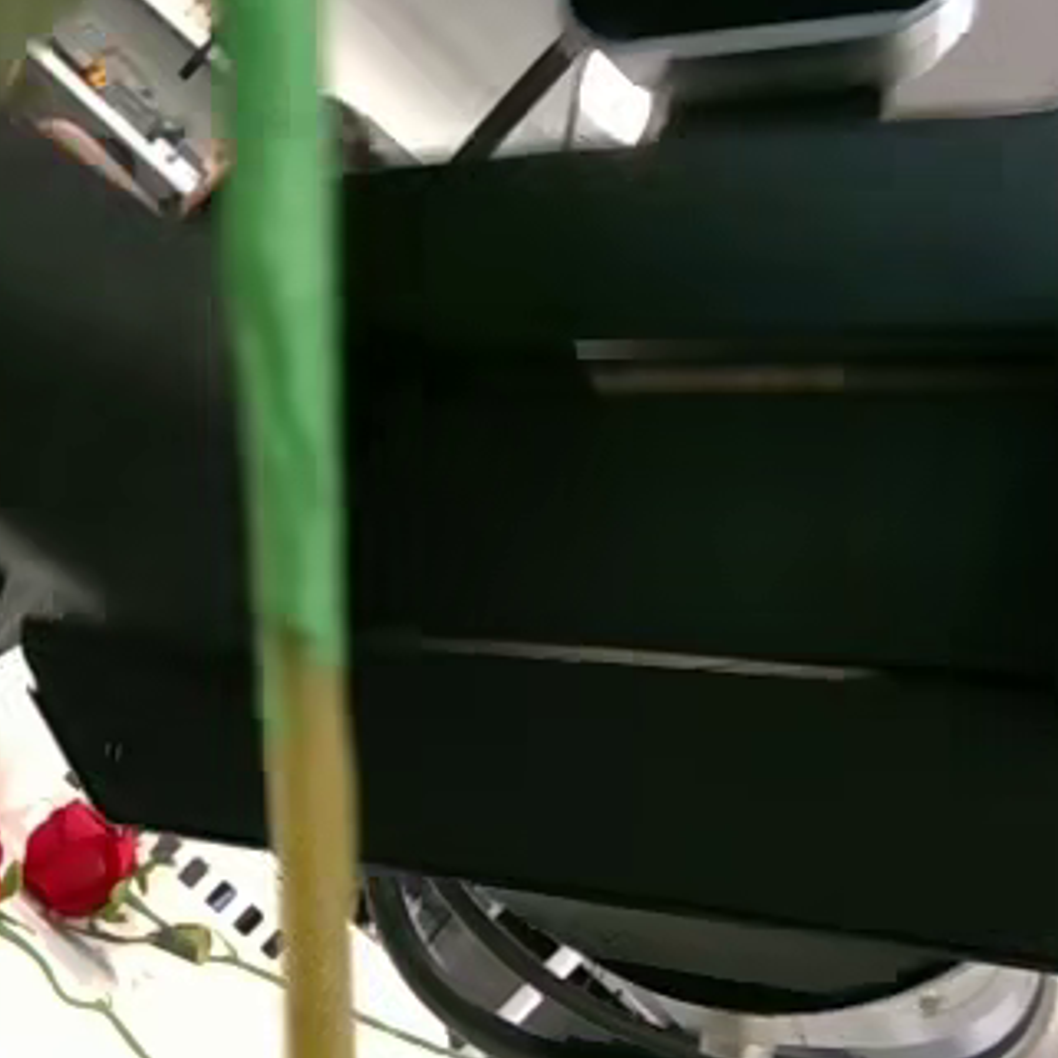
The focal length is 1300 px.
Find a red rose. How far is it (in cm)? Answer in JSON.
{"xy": [74, 858], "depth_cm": 76.7}
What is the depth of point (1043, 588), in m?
0.085
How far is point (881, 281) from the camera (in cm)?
8.8
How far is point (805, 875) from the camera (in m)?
0.093
